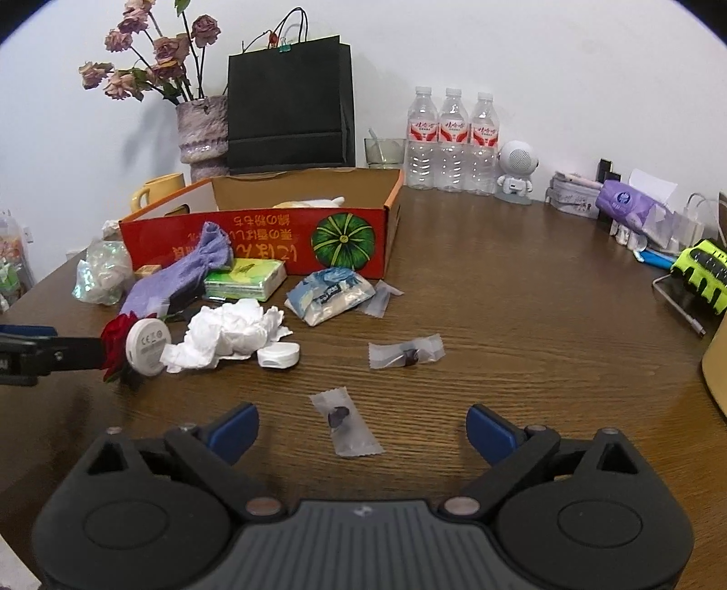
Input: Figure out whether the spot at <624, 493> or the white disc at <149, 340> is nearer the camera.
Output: The spot at <624, 493>.
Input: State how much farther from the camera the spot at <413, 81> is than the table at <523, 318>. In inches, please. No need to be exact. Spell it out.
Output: Twelve inches.
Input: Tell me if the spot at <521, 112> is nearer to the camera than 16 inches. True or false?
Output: False.
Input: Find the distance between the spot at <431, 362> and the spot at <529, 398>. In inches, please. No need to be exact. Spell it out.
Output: Three inches.
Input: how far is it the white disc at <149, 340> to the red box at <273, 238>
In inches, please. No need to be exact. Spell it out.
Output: Six inches.
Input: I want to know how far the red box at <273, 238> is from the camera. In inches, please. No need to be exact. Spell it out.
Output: Twelve inches.
